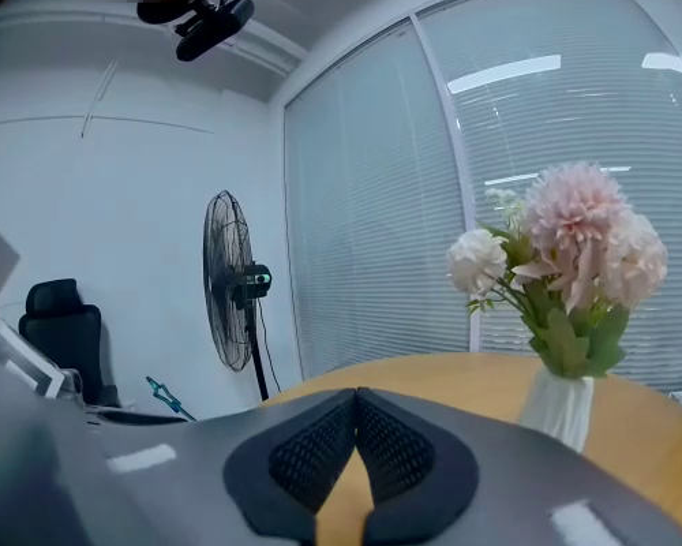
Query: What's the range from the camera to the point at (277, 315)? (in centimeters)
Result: 140.5 cm
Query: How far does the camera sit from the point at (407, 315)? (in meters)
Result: 0.834 m
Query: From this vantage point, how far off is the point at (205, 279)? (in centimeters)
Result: 110.3 cm
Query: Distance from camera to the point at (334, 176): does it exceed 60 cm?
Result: yes
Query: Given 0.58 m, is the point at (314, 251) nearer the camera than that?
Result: no
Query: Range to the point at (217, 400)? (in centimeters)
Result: 116.2 cm
